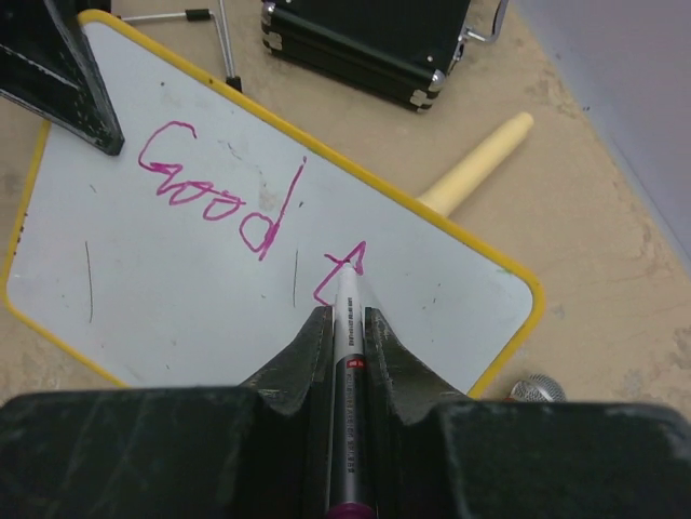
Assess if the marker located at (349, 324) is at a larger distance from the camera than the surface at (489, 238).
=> nope
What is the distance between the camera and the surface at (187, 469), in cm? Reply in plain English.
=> In camera coordinates, the surface at (187, 469) has a depth of 3.0 cm.
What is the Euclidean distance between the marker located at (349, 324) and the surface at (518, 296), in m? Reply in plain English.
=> The distance from the marker located at (349, 324) to the surface at (518, 296) is 0.117 m.
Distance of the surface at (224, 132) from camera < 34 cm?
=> yep
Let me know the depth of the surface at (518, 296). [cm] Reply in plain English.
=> The surface at (518, 296) is at a depth of 21.4 cm.
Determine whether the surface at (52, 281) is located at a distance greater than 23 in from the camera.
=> nope
